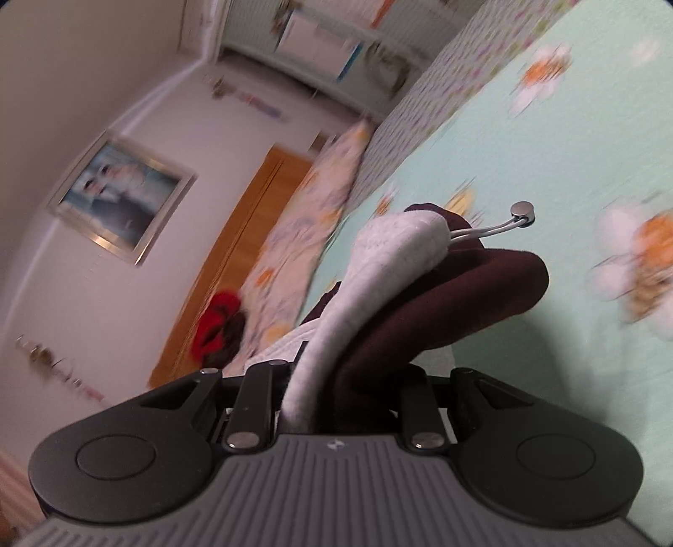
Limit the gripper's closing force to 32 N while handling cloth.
Can you tell how far the spot at pixel <206, 139> is from the camera? Answer: About 6.8 feet from the camera.
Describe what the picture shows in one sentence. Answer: A black gripper holds a dark brown and white garment with a metal-tipped drawstring over a bed with a pale green floral cover, in a tilted view of a bedroom.
Which of the wooden headboard located at <236, 261> and the floral pillow located at <311, 211> is the camera farther from? Answer: My answer is the wooden headboard.
how far is it the spot at pixel <96, 157> to the floral pillow located at <311, 211> Answer: Around 5.9 feet, point to point.
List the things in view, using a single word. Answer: garment, gripper, bed, headboard, picture
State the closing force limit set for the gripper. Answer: The closing force limit is 32 N.
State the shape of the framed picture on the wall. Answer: Rectangular
